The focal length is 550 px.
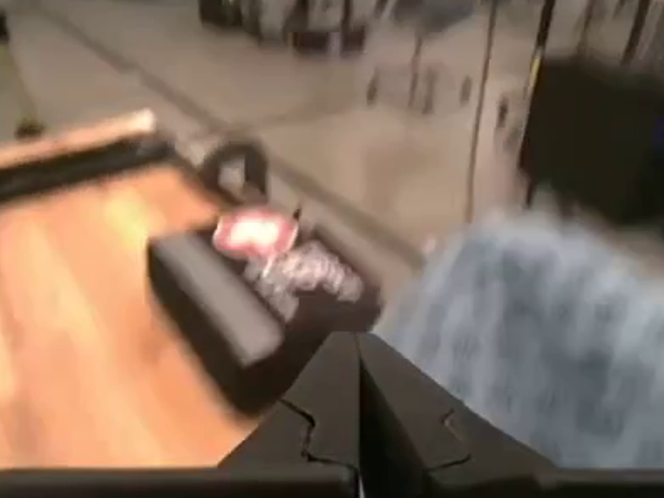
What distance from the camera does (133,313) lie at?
0.463 meters

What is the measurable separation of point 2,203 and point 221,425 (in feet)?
1.388

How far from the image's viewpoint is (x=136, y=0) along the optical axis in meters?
5.650

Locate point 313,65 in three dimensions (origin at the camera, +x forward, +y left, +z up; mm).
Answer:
(4132, 145, 1365)

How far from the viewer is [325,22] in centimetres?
416.2

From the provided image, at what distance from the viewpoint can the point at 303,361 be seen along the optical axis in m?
0.366

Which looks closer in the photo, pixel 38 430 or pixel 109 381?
pixel 38 430

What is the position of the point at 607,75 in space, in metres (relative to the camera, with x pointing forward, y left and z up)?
(2.087, -1.017, 0.641)

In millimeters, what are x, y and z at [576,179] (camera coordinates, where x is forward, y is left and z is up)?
(2317, -1007, 286)

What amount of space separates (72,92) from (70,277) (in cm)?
350.6

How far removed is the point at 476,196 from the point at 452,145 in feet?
1.733

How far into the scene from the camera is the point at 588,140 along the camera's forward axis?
87.40 inches

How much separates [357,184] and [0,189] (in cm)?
198.2

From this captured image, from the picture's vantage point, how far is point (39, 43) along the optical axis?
4.550 metres

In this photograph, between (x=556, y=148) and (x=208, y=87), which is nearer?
(x=556, y=148)

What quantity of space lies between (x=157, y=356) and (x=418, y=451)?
390 millimetres

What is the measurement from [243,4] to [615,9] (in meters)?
2.960

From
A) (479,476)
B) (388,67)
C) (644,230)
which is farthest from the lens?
(388,67)

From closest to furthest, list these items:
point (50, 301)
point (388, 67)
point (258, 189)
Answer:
point (50, 301) < point (258, 189) < point (388, 67)

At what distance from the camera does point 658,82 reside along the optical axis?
1988 millimetres

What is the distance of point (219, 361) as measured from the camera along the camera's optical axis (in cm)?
37.4

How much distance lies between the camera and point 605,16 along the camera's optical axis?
2.832 m

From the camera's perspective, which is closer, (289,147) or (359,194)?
(359,194)
